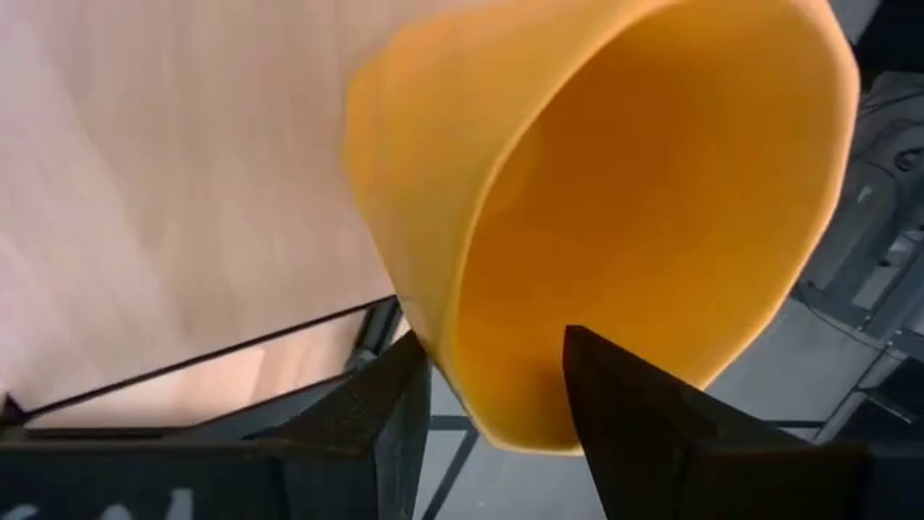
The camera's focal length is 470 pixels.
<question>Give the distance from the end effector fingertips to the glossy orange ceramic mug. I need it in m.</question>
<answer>0.07</answer>
